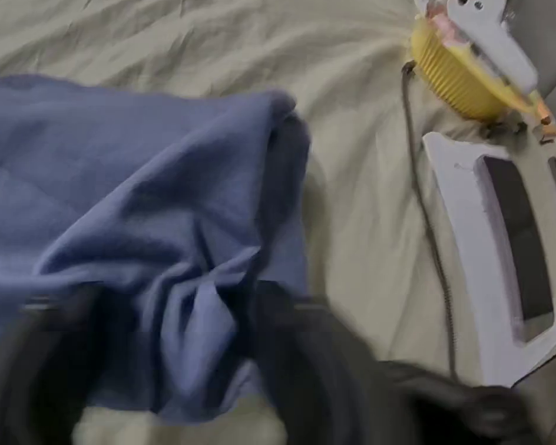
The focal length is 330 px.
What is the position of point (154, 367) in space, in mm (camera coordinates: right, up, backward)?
(-52, -70, -141)

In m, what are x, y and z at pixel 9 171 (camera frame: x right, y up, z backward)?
(-0.150, 0.022, -0.145)

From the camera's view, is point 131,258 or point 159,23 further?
point 159,23

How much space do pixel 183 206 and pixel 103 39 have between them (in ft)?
0.461

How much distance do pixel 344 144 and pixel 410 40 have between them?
21.7cm

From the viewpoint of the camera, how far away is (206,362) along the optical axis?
0.454ft

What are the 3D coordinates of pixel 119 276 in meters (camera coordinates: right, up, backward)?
(-0.071, -0.028, -0.143)

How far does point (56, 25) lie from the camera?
0.173 m

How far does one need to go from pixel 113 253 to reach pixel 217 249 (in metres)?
0.052

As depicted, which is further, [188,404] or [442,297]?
[442,297]

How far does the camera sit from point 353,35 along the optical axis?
0.972 ft

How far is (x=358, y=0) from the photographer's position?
1.110 feet

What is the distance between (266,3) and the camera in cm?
26.7

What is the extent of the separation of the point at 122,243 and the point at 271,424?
0.112m

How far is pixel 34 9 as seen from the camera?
17.0 centimetres

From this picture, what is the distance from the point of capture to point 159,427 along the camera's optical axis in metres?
0.126

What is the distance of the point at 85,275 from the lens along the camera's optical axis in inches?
5.40

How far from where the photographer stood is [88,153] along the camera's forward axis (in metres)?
0.156

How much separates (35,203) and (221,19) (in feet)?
0.665

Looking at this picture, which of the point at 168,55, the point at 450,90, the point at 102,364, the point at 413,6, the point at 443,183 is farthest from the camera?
the point at 413,6

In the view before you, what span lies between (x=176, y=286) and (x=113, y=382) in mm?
57

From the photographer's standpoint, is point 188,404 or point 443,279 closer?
point 188,404

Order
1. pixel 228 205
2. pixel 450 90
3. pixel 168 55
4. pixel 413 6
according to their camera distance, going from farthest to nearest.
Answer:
pixel 413 6 > pixel 450 90 > pixel 168 55 > pixel 228 205
